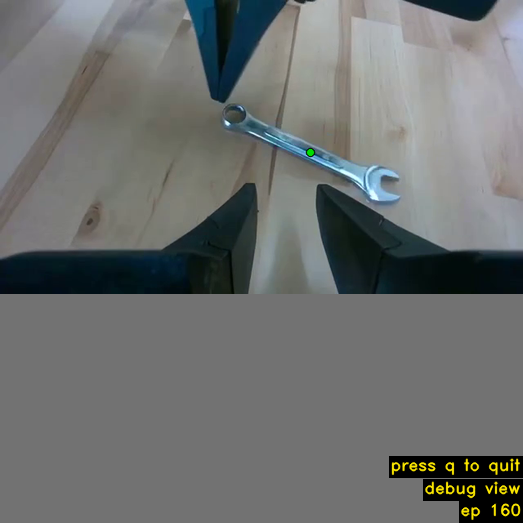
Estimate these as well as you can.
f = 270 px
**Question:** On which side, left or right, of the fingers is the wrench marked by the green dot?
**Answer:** right

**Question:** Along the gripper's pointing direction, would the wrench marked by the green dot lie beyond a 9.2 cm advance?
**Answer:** No

